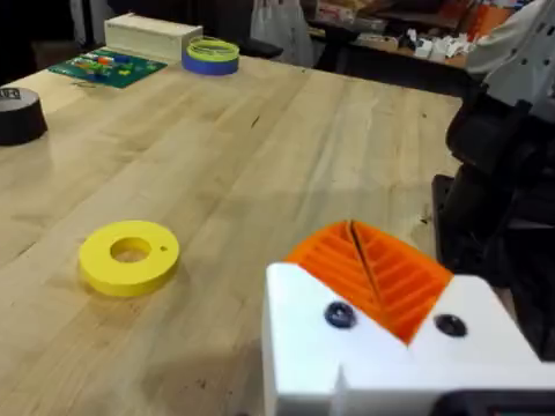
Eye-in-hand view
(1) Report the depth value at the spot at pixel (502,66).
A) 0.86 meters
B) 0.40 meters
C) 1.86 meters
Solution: B) 0.40 meters
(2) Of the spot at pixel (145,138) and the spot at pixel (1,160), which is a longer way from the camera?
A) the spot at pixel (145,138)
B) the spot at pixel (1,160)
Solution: A) the spot at pixel (145,138)
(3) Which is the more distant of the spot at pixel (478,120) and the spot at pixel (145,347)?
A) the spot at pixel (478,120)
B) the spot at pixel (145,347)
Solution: A) the spot at pixel (478,120)
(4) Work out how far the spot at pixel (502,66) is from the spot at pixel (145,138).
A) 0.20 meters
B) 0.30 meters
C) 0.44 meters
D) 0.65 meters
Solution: C) 0.44 meters
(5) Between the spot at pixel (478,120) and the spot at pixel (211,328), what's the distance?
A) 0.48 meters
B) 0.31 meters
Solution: B) 0.31 meters
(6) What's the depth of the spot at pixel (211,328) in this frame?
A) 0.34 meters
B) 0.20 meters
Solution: A) 0.34 meters
